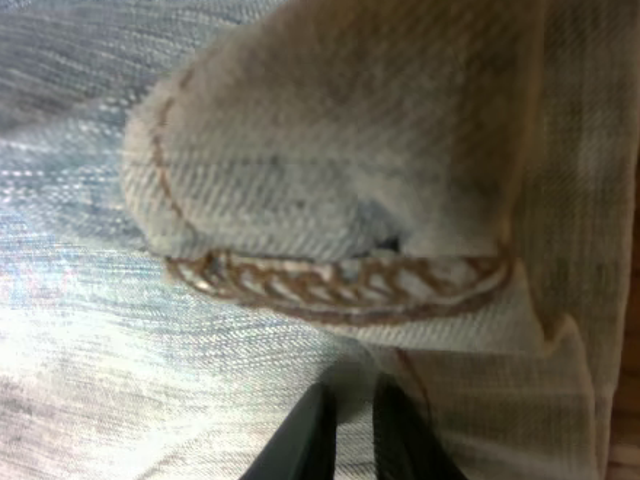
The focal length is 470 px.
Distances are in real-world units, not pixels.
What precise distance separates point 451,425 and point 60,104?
11.2cm

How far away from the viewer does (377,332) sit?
0.283 ft

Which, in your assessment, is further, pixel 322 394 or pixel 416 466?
pixel 322 394

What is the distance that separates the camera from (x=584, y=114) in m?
0.07

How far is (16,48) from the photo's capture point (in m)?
0.12

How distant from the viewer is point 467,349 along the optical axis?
0.09 m

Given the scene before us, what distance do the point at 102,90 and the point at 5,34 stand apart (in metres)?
0.03

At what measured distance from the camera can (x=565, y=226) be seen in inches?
3.13

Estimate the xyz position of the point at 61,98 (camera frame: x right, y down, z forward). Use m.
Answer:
(-0.060, -0.033, 0.113)

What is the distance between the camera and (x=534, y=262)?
0.08 m

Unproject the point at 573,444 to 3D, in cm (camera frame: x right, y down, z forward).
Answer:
(4.9, 4.0, 8.7)

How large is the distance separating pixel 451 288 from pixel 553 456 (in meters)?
0.04

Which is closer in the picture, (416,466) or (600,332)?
(416,466)

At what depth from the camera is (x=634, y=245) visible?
2.99 inches

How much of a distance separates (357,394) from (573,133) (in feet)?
0.21

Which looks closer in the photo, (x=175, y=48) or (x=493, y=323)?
(x=493, y=323)

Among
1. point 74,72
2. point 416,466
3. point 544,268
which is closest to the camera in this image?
point 416,466

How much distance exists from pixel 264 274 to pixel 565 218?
54 mm

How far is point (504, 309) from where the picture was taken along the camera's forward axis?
0.259 feet

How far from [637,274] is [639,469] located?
0.04m

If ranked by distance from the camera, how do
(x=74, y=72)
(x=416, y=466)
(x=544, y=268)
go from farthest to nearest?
(x=74, y=72) → (x=544, y=268) → (x=416, y=466)

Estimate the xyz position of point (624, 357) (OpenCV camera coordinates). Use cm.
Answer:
(5.5, 2.1, 8.1)

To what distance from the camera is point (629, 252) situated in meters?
0.08
